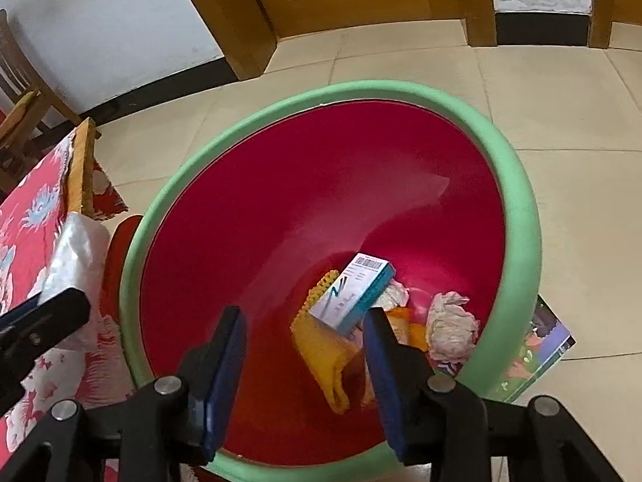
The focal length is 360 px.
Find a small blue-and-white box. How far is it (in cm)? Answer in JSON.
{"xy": [356, 291], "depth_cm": 35.3}
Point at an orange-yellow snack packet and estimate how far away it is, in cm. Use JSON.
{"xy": [327, 358], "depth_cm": 32.0}
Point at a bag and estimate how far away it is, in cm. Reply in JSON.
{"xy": [78, 252], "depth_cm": 16.0}
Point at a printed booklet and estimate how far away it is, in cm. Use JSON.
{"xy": [543, 346], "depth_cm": 30.5}
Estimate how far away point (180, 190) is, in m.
0.255
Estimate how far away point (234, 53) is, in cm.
123.1
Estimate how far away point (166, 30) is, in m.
1.182
